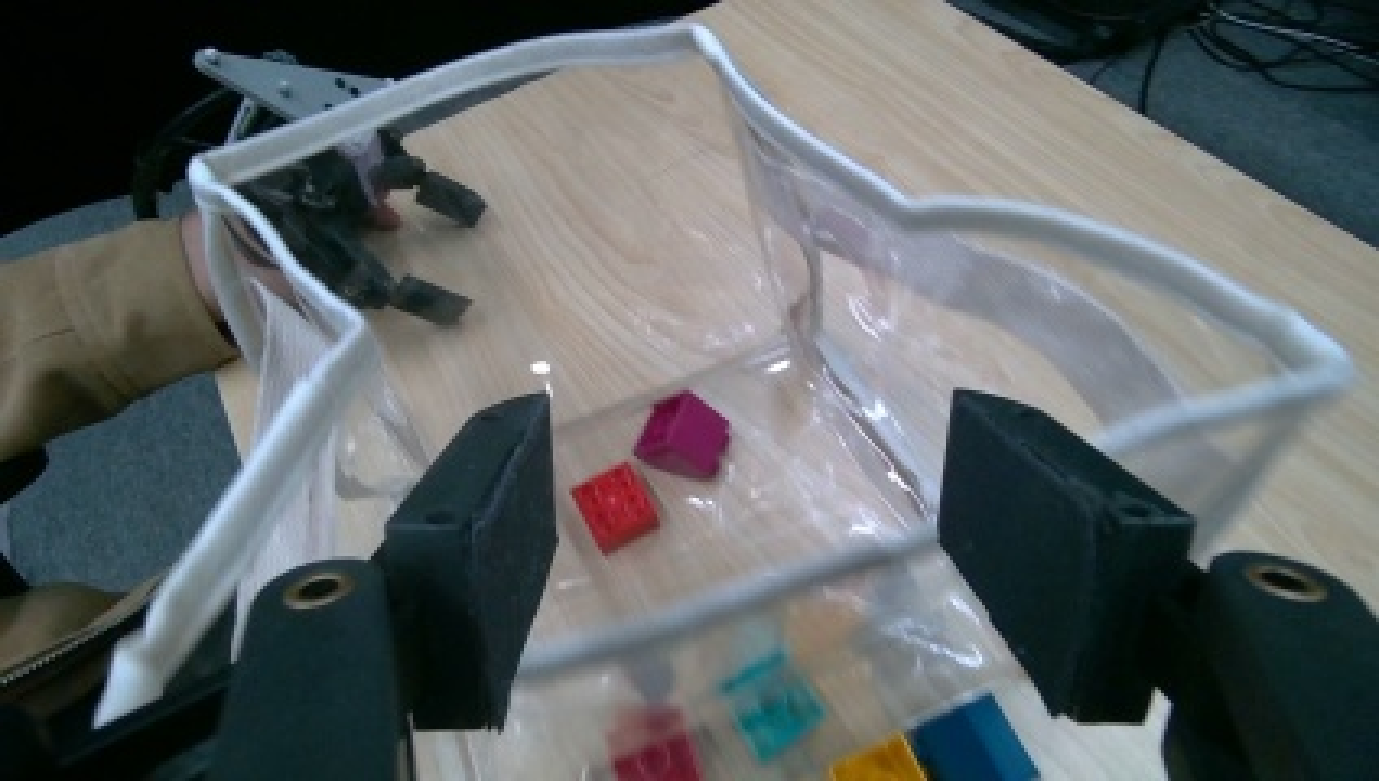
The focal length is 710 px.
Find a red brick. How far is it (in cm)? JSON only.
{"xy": [619, 506], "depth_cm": 32.8}
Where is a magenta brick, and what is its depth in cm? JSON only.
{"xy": [684, 434], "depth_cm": 33.7}
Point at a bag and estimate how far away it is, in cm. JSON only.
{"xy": [447, 252], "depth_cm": 45.3}
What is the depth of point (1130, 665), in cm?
7.0
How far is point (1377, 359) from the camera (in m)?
0.362
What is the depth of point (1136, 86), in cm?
144.0
